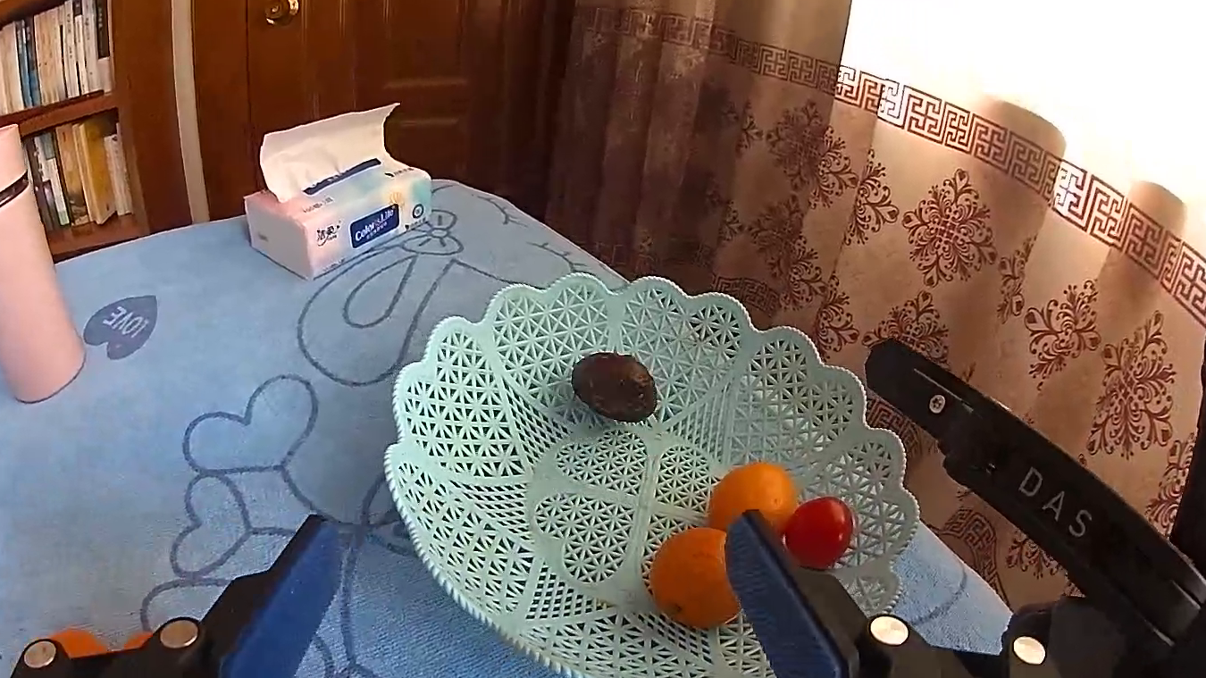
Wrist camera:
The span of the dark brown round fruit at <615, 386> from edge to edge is 4.2 cm.
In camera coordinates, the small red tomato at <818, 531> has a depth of 18.4 cm.
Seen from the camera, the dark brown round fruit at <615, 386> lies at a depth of 26.0 cm.
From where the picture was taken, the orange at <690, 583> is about 17.4 cm away.
